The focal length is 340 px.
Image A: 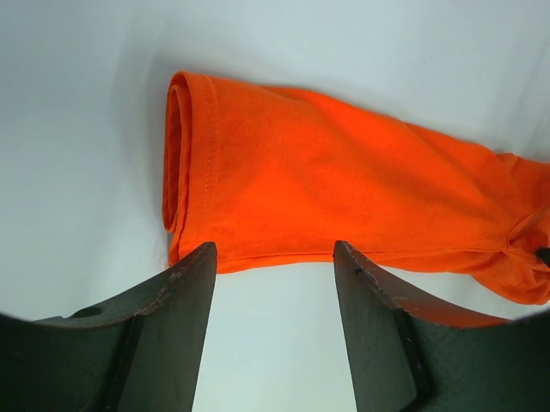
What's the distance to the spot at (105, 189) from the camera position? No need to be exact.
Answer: About 21 centimeters
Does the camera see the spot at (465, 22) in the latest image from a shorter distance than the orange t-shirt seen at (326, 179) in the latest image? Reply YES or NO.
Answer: NO
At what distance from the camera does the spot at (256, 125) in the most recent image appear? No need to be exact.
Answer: About 21 centimeters
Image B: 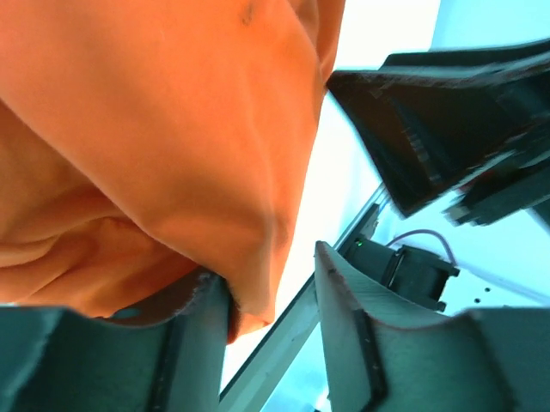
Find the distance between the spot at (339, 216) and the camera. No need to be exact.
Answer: About 44 centimeters
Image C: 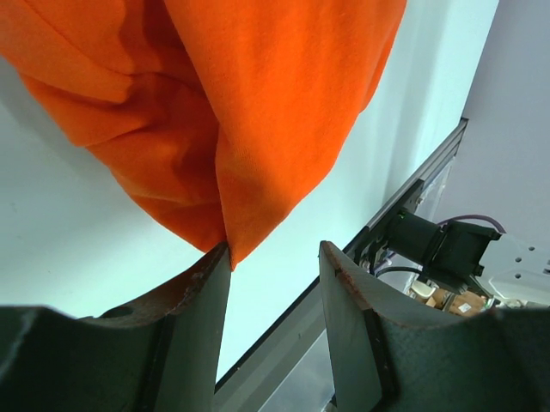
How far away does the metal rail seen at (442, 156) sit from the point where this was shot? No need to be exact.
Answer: About 60 centimeters
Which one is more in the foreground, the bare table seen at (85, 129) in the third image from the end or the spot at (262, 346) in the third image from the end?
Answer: The bare table seen at (85, 129) in the third image from the end
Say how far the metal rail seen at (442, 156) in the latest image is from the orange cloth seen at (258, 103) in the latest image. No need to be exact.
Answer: About 58 centimeters
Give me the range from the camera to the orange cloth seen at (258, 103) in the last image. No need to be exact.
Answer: About 11 centimeters
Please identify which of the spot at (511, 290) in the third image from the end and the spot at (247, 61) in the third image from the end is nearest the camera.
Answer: The spot at (247, 61) in the third image from the end
